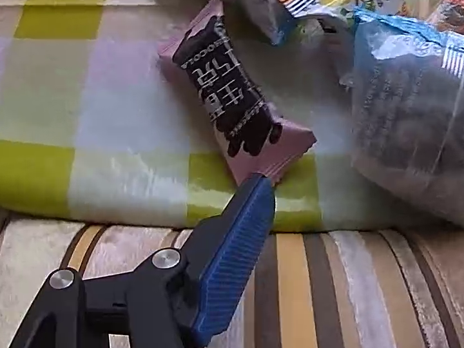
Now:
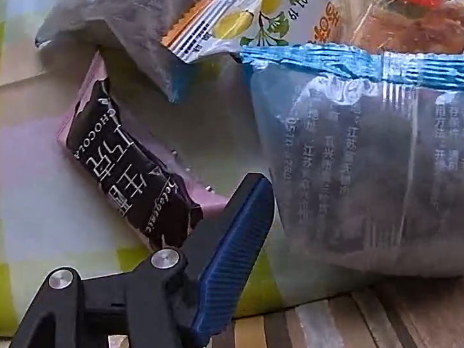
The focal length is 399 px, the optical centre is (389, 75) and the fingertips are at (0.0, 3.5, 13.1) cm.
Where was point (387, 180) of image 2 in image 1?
[436, 115]
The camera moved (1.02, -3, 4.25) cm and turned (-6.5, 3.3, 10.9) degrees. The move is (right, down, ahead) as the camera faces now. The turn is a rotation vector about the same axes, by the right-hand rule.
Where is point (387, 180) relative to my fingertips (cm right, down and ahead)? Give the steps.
Match in image 1: (436, 115)
Lens distortion: small
With the camera's turn undone = (436, 115) rotated by (6.5, -3.3, -10.9) degrees = (415, 62)
Parallax in y = 62 - 180 = -118 px
Pixels from centre = 62 - 75 = -13 px
Depth = (focal length * move down - pixels from centre * move ahead) / parallax = (399 * (-3) - (-13) * 4.25) / (-118) = (-1197 - (-55.25)) / (-118) = -1141.75 / (-118) = 9.7 cm
Right of the camera = (x - centre x) * depth / focal length = (387 - 389) * 9.7 / 399 = 0.0 cm
Down from the camera = (y - centre y) * depth / focal length = (180 - 75) * 9.7 / 399 = 2.6 cm
From the fingertips = (right, down, depth) - fingertips = (0.0, 2.6, 9.7) - (0.0, 3.5, 13.1) = (0.0, -0.9, -3.4) cm
Would closing now pinch that exact spot? maybe
